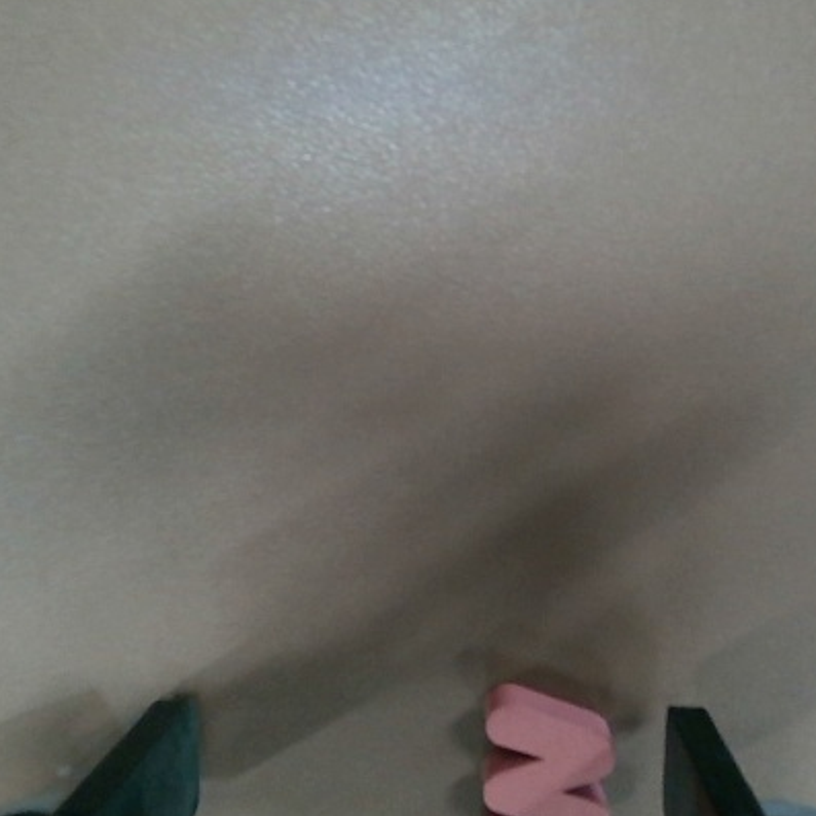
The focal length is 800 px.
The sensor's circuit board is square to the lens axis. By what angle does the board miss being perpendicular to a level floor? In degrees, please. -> 79
